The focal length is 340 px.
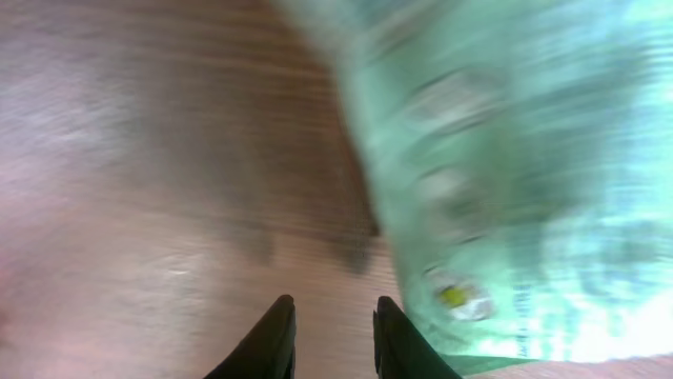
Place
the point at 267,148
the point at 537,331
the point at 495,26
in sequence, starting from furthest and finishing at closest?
the point at 537,331
the point at 267,148
the point at 495,26

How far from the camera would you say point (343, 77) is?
0.228ft

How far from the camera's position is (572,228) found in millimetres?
83

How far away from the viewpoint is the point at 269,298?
117 millimetres

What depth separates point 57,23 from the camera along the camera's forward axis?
0.228 feet

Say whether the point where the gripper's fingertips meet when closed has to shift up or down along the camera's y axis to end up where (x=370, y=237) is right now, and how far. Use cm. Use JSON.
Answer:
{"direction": "up", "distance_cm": 2.1}

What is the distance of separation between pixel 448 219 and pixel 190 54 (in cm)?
7.1

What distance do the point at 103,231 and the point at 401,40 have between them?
103 millimetres

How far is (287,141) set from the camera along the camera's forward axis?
3.13 inches

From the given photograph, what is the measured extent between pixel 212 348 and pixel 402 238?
102mm

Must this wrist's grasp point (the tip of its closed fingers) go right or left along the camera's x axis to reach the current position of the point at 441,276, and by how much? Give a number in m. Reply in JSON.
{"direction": "right", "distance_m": 0.031}

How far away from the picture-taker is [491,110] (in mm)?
69

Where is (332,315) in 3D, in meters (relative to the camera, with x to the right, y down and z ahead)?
(0.000, 0.044, 0.119)

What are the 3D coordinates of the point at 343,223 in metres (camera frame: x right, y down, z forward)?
(0.003, 0.010, 0.093)

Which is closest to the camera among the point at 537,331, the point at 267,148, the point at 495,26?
the point at 495,26

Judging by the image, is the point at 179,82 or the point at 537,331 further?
the point at 537,331

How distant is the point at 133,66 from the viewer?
7.3 cm

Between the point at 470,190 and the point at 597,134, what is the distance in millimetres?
27

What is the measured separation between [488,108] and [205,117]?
0.062m

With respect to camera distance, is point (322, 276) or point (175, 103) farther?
point (322, 276)

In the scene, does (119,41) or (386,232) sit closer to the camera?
(119,41)

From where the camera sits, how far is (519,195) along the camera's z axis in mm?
80

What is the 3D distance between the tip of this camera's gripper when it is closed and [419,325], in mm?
33

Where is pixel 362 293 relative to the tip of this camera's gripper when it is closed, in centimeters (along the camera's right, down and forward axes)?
(0.9, -0.1, 1.5)

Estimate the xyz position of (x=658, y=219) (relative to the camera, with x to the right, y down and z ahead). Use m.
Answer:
(0.076, 0.007, 0.079)

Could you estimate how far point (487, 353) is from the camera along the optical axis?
11.6 centimetres
